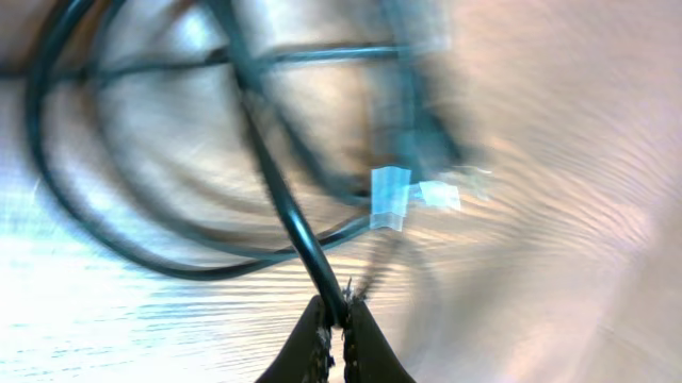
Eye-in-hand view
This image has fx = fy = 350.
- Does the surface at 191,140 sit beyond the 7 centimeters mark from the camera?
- yes
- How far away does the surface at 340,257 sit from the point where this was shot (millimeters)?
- About 185 millimeters from the camera.
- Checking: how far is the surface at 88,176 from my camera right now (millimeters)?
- That's 108 millimeters.
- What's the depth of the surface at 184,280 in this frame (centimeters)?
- It's roughly 13.8 centimeters from the lens.
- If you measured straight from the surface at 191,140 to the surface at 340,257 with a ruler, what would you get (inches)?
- Somewhere around 3.9 inches.
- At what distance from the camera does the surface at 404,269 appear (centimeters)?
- Close to 22.3 centimeters.
